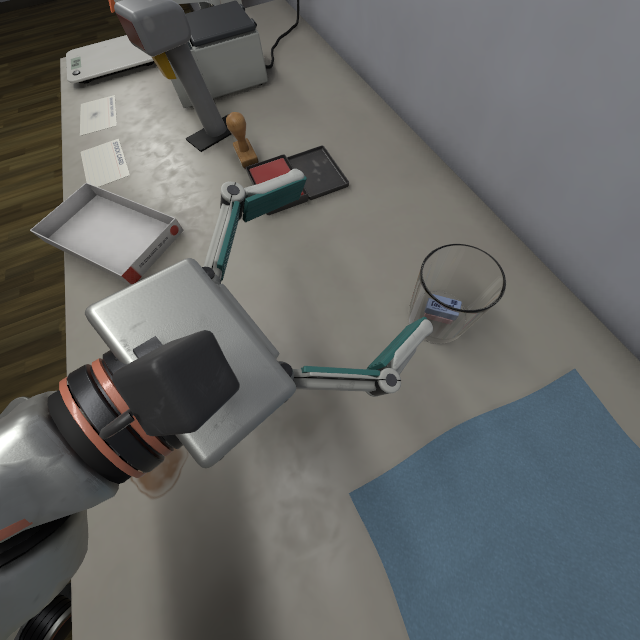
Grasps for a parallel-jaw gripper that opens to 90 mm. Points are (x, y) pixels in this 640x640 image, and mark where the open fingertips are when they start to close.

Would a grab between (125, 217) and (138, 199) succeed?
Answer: Yes

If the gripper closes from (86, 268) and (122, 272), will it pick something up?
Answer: No

